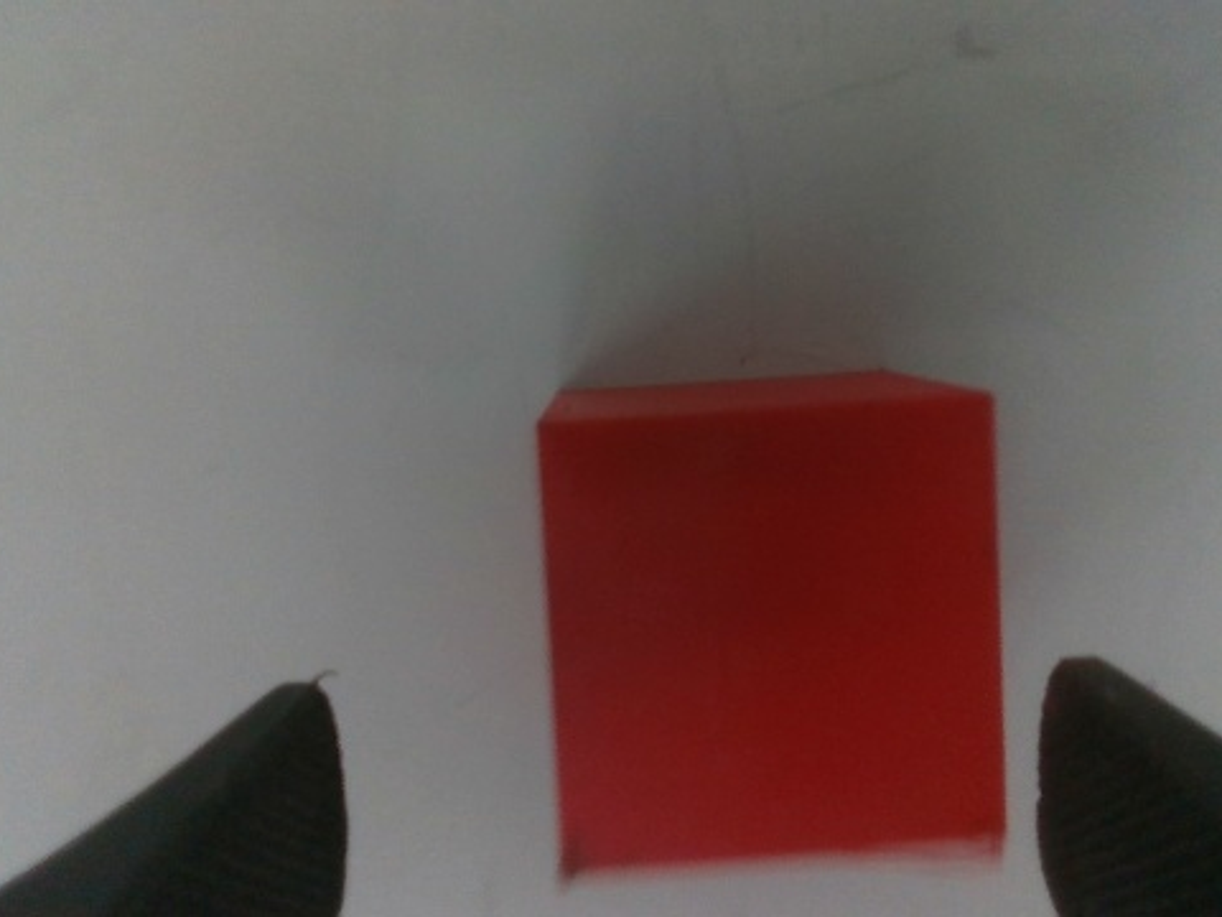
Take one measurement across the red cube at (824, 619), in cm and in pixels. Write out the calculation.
Actual size: about 4.9 cm
Edges: (552, 633), (999, 611)
Apparent size = sqrt((999 - 552)^2 + (633 - 611)^2) = 448 px
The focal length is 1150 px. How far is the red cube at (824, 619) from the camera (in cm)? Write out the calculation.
Distance from the camera = focal length * actual size / apparent size = 1150 * 4.9 / 448 = 12.6 cm
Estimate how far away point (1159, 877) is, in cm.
9.5
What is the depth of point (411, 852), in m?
0.177
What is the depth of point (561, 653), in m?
0.122
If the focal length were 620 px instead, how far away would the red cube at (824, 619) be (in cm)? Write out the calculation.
Distance from the camera = focal length * actual size / apparent size = 620 * 4.9 / 448 = 6.8 cm
